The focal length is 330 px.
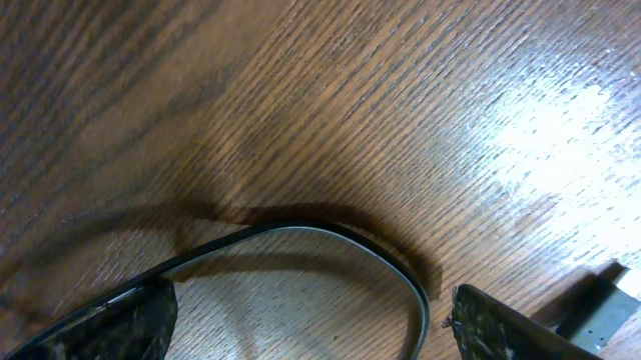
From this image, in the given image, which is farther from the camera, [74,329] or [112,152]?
[112,152]

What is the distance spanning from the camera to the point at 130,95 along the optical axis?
8.2 cm

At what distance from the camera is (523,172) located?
0.291ft

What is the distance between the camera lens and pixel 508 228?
9.4 centimetres

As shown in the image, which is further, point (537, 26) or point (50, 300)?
point (50, 300)

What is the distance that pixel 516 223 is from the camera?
0.308 feet

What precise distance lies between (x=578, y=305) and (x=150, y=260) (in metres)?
0.136

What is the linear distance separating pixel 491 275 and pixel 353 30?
0.083m

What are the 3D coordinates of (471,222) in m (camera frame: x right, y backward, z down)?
(0.044, -0.094, 0.013)

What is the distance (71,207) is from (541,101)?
0.131 m

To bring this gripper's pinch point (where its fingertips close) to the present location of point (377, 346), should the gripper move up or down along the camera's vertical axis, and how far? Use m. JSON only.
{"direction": "down", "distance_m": 0.022}

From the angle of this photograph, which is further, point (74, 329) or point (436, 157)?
point (436, 157)

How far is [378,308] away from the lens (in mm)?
104

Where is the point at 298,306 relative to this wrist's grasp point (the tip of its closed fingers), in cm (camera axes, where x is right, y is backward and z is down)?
(-0.6, -0.9, 0.6)

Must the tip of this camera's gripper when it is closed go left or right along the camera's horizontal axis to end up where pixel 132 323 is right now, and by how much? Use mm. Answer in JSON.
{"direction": "left", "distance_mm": 42}

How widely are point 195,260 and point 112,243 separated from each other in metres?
0.025

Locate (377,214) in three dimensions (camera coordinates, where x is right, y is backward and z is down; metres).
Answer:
(0.017, -0.093, 0.010)

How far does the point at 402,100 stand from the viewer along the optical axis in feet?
0.270

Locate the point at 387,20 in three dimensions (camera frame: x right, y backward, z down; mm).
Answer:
(16, -76, -37)

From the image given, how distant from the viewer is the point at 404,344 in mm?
110

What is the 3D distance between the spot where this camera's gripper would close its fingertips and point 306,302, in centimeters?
1.1

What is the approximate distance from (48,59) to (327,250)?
87 millimetres

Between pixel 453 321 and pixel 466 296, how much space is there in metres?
0.014

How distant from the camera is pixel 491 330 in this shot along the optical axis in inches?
2.94

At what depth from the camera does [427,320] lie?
0.105 metres
